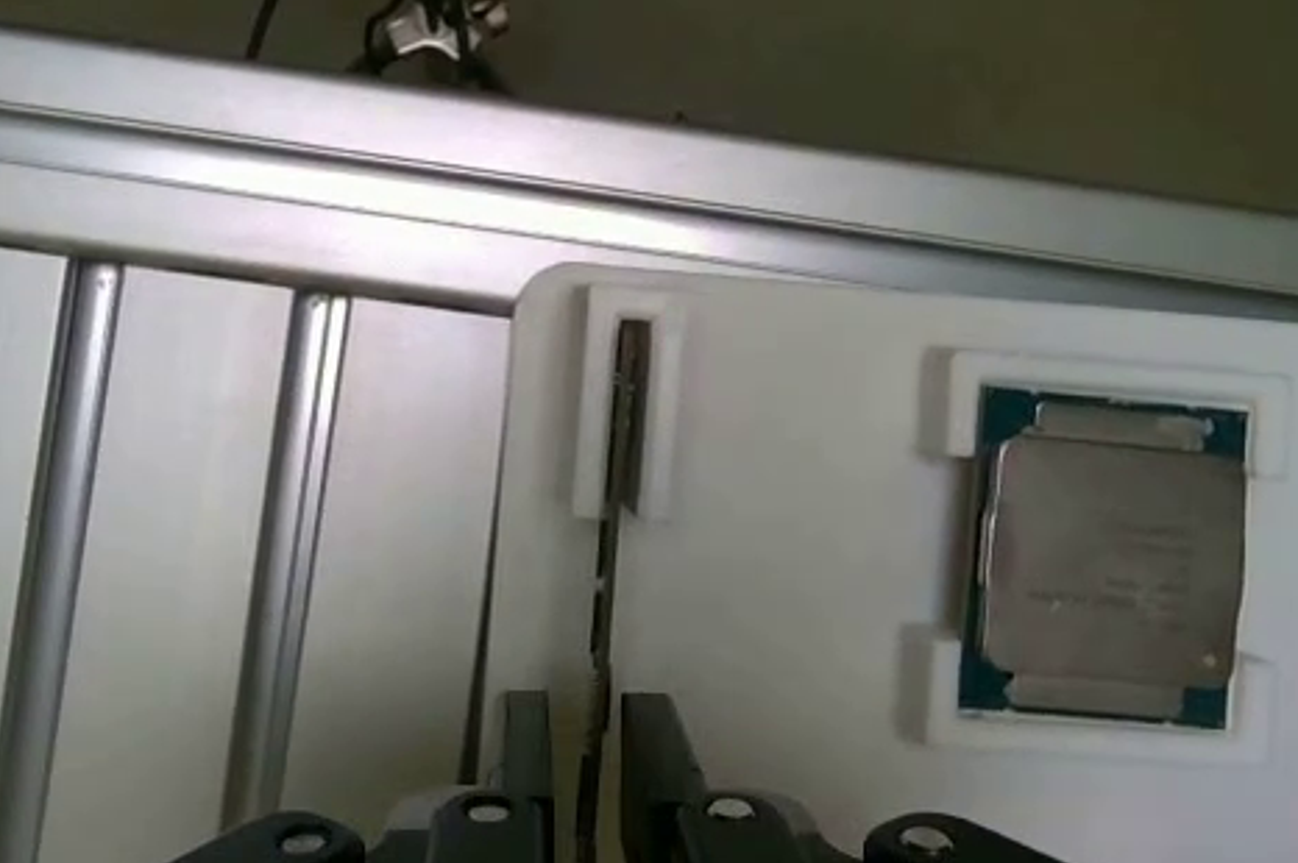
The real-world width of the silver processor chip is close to 1.7 inches.
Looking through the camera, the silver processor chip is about 6.9 inches away.
